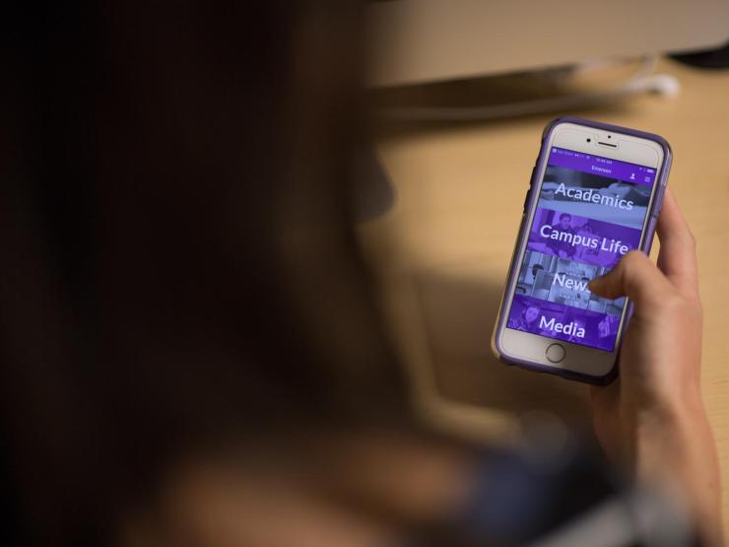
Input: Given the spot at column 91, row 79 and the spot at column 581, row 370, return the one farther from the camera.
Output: spot at column 581, row 370
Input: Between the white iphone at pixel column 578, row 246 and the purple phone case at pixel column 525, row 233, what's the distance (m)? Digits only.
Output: 0.031
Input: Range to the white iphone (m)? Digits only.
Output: 0.618
